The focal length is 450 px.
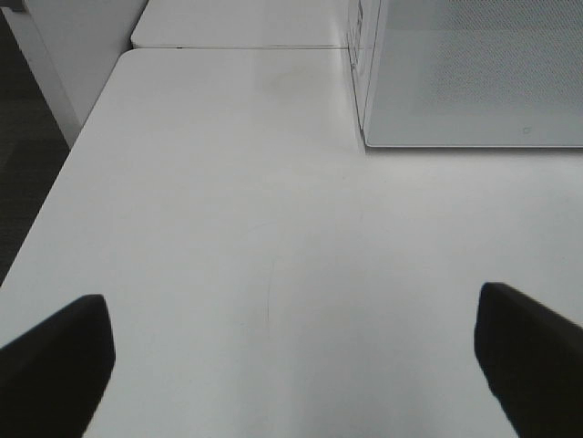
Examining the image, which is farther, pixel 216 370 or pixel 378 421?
pixel 216 370

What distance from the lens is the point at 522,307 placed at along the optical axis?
0.10m

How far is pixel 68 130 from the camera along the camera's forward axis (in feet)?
1.92

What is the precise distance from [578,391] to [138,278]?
0.40 m

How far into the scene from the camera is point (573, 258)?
0.44 m

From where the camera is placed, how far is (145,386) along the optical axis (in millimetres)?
359

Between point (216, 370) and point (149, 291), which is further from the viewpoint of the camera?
point (149, 291)

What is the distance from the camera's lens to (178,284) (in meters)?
0.42

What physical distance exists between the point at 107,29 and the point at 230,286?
1.466 ft

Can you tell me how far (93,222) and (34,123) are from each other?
1715mm

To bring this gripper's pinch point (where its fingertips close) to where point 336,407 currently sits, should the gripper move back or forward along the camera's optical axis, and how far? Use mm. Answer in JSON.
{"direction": "forward", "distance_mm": 226}

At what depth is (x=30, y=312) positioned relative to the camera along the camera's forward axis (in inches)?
15.93

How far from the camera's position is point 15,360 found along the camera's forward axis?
0.280ft

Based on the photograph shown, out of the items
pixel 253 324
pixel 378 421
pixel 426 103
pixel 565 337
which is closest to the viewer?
pixel 565 337

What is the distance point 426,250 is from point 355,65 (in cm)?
27.6

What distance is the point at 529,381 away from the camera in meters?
0.10

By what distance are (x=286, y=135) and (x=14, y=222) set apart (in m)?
1.37

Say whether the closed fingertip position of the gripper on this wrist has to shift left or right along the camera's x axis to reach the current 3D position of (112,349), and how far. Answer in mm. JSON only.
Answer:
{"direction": "left", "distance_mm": 47}

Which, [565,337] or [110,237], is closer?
[565,337]

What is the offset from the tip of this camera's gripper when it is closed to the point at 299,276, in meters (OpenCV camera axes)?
(0.009, 0.041, 0.306)

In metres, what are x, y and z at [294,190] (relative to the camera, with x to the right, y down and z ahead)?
(0.006, -0.010, 0.503)

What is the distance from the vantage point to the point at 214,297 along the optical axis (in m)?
0.41

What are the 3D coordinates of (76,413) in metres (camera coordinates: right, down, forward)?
(-0.048, 0.048, 0.102)

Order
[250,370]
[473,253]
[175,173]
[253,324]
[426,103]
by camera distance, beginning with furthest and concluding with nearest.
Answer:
[175,173]
[426,103]
[473,253]
[253,324]
[250,370]

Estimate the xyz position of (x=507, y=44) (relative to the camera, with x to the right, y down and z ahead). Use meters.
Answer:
(0.207, -0.147, 0.431)

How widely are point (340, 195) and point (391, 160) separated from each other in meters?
0.09

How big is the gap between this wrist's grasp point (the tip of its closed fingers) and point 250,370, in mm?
270
